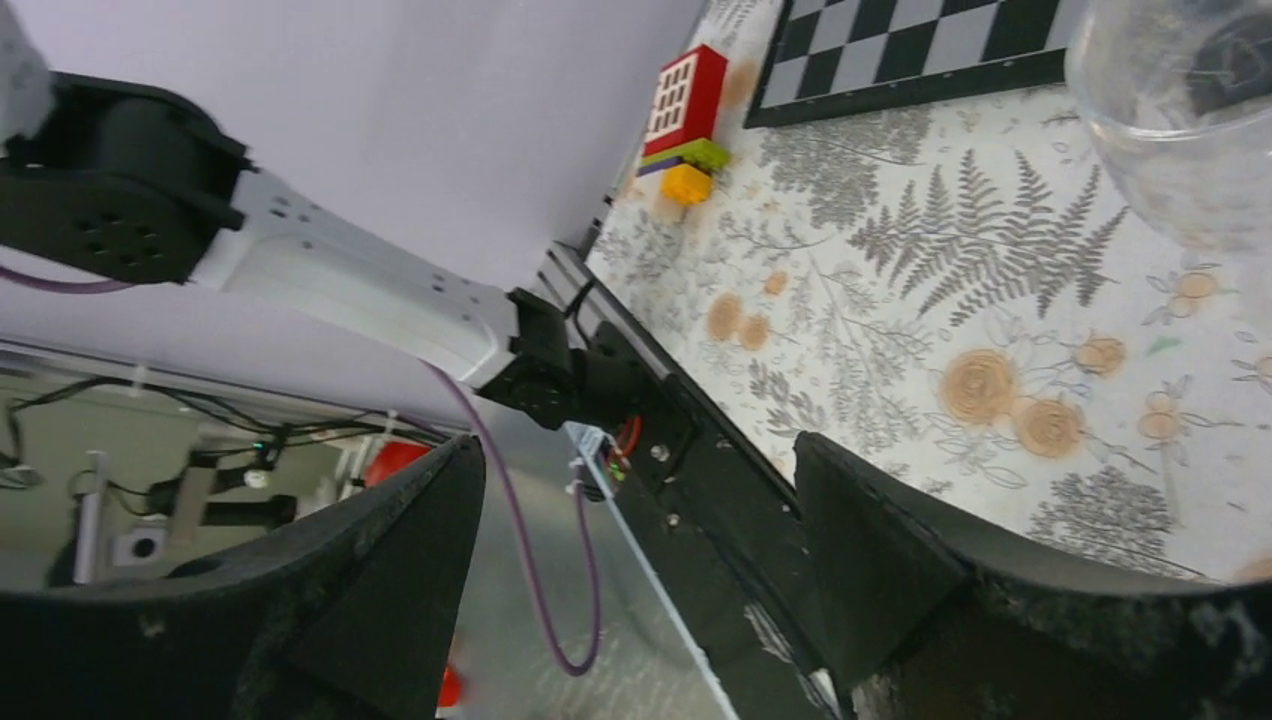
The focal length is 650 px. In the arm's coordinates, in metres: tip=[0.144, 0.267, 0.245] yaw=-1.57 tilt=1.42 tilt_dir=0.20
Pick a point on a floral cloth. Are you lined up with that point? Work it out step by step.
Floral cloth: pixel (915, 296)
Where the gripper would land if lowered vertically: (1094, 549)
Error right in the image ≈ -0.053 m
Error up in the image ≈ 0.151 m
Image right, in the arm's axes = (cos(yaw), sin(yaw)) = (cos(-1.57), sin(-1.57)) = (0.001, -1.000)
Image up, in the arm's axes = (-sin(yaw), cos(yaw)) = (1.000, 0.001)
Move = error right * image right + error up * image up = -0.053 * (0.001, -1.000) + 0.151 * (1.000, 0.001) = (0.151, 0.053) m
Target = tip + move = (0.144, 0.267) + (0.151, 0.053) = (0.295, 0.320) m
Distance to move = sqrt(0.151^2 + 0.053^2) = 0.160 m
Lined up (within 0.02 m)? 0.160 >= 0.02, so no
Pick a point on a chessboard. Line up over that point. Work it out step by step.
Chessboard: pixel (867, 56)
Where the gripper would land if lowered vertically: (1094, 549)
Error right in the image ≈ -0.036 m
Error up in the image ≈ 0.319 m
Image right, in the arm's axes = (cos(yaw), sin(yaw)) = (cos(-1.57), sin(-1.57)) = (0.001, -1.000)
Image up, in the arm's axes = (-sin(yaw), cos(yaw)) = (1.000, 0.001)
Move = error right * image right + error up * image up = -0.036 * (0.001, -1.000) + 0.319 * (1.000, 0.001) = (0.319, 0.036) m
Target = tip + move = (0.144, 0.267) + (0.319, 0.036) = (0.463, 0.303) m
Distance to move = sqrt(0.319^2 + 0.036^2) = 0.321 m
Lined up to begin with (within 0.02 m)? 0.321 >= 0.02, so no
